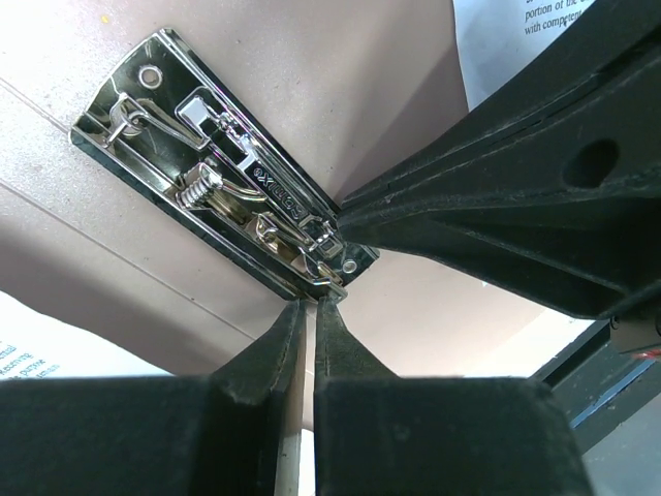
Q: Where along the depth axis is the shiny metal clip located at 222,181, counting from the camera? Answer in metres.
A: 0.117 metres
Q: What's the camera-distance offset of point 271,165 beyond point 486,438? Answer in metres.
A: 0.090 metres
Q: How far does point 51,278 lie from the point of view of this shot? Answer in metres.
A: 0.116 metres
